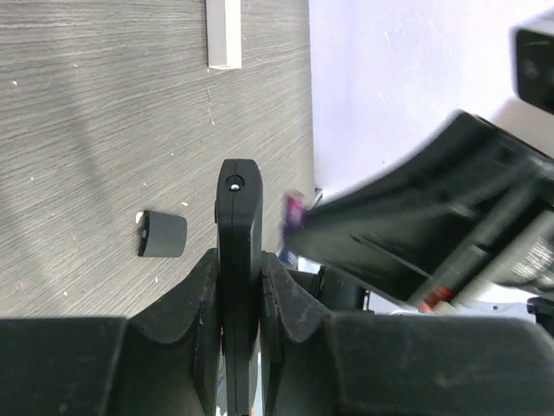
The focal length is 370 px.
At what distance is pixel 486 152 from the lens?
191mm

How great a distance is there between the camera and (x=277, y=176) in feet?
1.920

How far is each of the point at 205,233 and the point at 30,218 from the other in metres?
0.202

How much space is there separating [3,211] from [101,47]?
12.7cm

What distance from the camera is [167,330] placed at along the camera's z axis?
0.069m

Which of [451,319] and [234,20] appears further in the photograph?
[234,20]

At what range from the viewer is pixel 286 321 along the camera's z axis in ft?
0.249

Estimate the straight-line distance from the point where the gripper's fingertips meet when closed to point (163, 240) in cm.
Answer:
18.8

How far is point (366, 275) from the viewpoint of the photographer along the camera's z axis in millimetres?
216

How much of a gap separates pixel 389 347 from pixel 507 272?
0.214 meters

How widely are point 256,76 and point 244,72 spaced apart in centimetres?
3.6

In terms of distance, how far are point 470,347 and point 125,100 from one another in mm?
286

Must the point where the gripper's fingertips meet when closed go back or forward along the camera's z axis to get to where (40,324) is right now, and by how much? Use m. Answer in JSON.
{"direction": "back", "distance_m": 0.116}

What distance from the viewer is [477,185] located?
0.185 m

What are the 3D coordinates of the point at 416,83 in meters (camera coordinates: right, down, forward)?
(0.246, -0.221, 0.684)

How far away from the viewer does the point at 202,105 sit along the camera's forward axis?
0.371 meters

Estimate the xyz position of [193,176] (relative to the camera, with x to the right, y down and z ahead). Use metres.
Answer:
(-0.083, -0.031, 0.365)

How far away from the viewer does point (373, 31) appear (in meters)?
0.670

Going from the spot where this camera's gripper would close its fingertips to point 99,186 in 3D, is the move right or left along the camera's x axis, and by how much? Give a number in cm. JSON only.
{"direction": "left", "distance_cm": 10.9}

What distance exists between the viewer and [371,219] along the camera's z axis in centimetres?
19.7

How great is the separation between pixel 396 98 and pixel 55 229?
0.634 metres

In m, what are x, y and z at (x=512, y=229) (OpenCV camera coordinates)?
(0.115, 0.010, 0.193)

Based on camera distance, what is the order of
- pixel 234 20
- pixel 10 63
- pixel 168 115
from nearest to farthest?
1. pixel 10 63
2. pixel 168 115
3. pixel 234 20

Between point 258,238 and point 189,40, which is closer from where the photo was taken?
point 258,238

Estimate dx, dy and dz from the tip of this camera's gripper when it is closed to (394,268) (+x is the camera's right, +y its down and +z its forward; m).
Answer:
(0.081, 0.015, 0.065)

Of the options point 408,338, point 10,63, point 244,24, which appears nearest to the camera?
point 408,338

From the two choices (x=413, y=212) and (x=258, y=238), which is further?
(x=413, y=212)
